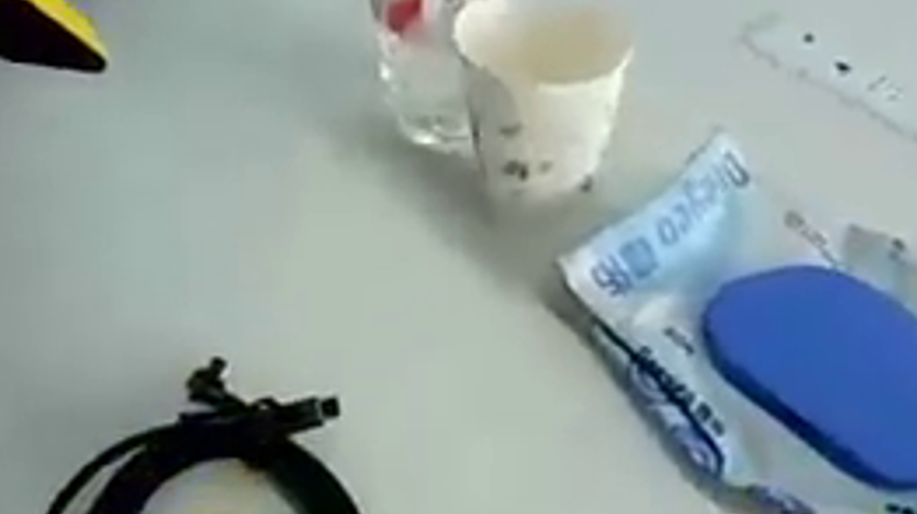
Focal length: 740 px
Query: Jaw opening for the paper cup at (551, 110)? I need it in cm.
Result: 5.8 cm.
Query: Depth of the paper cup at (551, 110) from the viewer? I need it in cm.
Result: 25.3 cm.
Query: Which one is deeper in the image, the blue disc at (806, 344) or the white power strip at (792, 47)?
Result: The white power strip.
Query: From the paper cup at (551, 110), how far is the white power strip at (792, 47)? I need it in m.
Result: 0.231 m.
